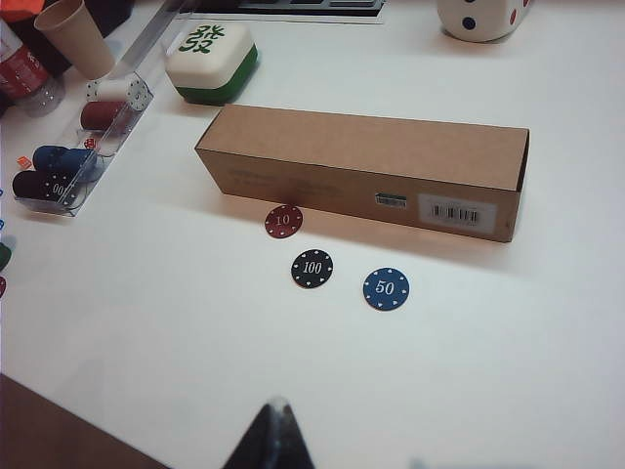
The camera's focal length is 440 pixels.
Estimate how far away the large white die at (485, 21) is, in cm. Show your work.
Actual span ~ 8.9 cm
Opposite edges: (440, 21), (521, 21)
Apparent span = 521 - 440 = 81 px
Distance = focal length * actual span / apparent span = 440 * 8.9 / 81 = 48.3 cm
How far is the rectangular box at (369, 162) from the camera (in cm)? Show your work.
Actual span ~ 29.0 cm
Opposite edges: (202, 135), (521, 187)
Apparent span = sqrt((521 - 202)**2 + (187 - 135)**2) = 323 px
Distance = focal length * actual span / apparent span = 440 * 29.0 / 323 = 39.5 cm
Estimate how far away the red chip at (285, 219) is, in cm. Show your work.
Actual span ~ 3.9 cm
Opposite edges: (268, 232), (300, 210)
Apparent span = sqrt((300 - 268)**2 + (232 - 210)**2) = 39 px
Distance = focal length * actual span / apparent span = 440 * 3.9 / 39 = 44.0 cm
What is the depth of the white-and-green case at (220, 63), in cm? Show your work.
Actual span ~ 11.0 cm
Opposite edges: (165, 63), (255, 63)
Apparent span = 255 - 165 = 90 px
Distance = focal length * actual span / apparent span = 440 * 11.0 / 90 = 53.8 cm
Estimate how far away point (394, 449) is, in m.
0.307
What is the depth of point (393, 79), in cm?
51.5
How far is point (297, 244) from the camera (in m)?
0.420
